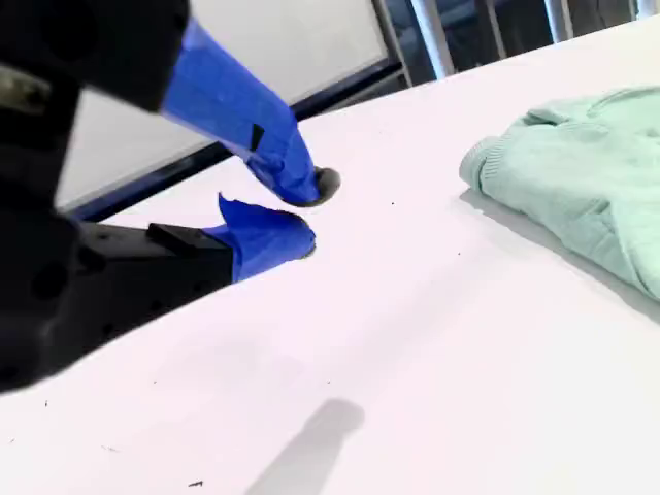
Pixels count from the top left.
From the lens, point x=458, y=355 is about 128 mm away.
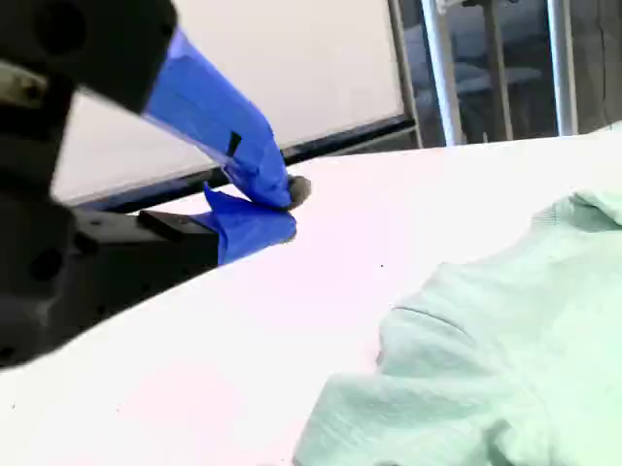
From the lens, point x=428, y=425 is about 125 mm away.
